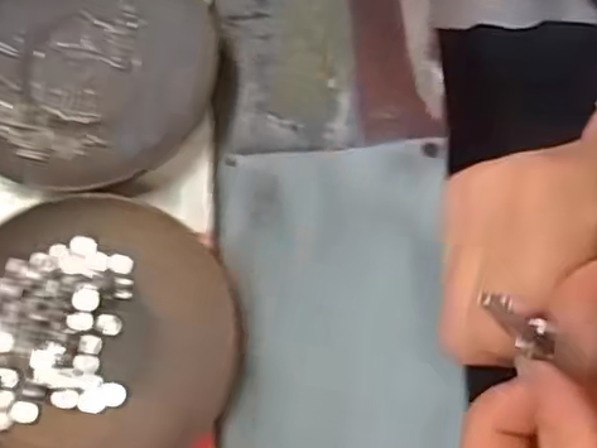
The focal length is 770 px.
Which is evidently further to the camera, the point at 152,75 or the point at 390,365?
the point at 152,75

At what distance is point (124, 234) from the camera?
0.311 m

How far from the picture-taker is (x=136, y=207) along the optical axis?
0.312 m

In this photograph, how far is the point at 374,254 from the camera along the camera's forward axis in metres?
0.310

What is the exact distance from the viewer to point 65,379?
0.977ft

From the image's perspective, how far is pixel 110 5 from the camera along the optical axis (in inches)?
13.65

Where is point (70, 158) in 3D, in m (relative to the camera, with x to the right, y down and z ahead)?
(-0.096, -0.028, 0.324)

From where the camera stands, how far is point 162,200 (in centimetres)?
32.7

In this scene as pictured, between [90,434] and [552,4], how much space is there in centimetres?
94.8

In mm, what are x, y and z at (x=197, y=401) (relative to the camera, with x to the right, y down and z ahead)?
(-39, 68, 294)

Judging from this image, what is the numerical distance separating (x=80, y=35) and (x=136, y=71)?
0.032 m

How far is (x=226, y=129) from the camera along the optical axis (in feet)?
1.101

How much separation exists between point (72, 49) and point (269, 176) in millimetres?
107

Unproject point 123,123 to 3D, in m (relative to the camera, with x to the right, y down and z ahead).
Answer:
(-0.075, -0.043, 0.332)

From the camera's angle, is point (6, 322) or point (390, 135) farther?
point (390, 135)

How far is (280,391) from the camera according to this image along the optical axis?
0.297 metres

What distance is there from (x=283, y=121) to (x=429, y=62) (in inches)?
2.75

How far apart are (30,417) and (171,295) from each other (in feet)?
0.231

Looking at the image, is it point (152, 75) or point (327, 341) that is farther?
point (152, 75)

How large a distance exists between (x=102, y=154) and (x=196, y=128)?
0.041m

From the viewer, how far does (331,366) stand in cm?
30.0
